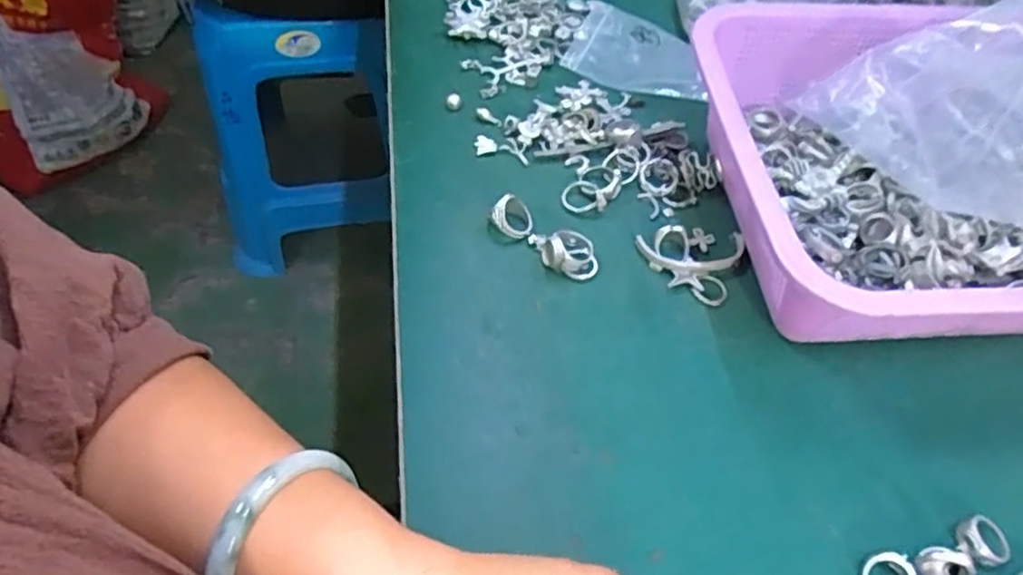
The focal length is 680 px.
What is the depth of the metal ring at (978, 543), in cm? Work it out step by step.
Endpoints: (957, 546), (1010, 546)
Physical span ≈ 2.4 cm
Span in pixels = 1010 − 957 = 53 px
Depth = focal length × physical span ÷ span in pixels = 680 × 2.4 ÷ 53 = 30.8 cm
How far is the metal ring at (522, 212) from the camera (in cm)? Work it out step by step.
Endpoints: (495, 202), (529, 236)
Physical span ≈ 2.7 cm
Span in pixels = √((529 − 495)² + (236 − 202)²) = 48 px
Depth = focal length × physical span ÷ span in pixels = 680 × 2.7 ÷ 48 = 38.3 cm
